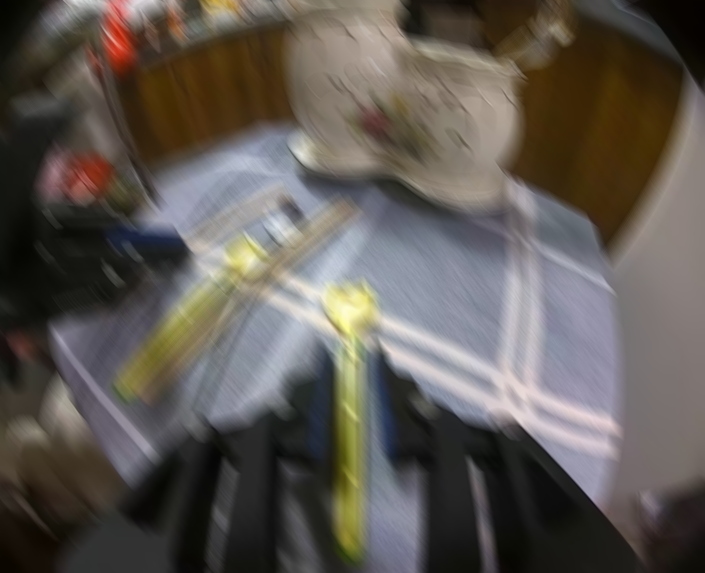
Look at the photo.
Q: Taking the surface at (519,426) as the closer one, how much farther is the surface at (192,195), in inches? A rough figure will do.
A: 6
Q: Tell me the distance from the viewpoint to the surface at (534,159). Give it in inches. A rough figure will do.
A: 13
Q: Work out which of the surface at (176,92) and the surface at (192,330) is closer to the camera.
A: surface at (192,330)
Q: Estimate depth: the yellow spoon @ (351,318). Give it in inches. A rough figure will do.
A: 6
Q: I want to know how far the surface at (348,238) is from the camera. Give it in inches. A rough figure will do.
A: 7
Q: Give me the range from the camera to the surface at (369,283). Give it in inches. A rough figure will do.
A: 6
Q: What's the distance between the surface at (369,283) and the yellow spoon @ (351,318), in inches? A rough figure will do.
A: 1
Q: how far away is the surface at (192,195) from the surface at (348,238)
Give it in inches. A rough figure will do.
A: 7
